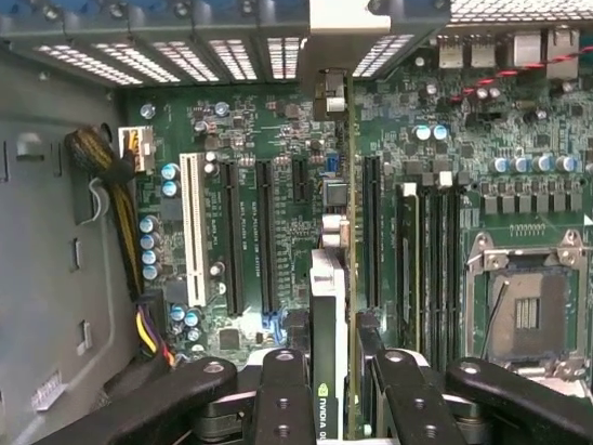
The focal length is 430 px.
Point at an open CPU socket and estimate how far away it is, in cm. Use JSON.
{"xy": [524, 303], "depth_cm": 26.2}
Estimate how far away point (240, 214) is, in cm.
25.2
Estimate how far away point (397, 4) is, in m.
0.137
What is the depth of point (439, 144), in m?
0.252
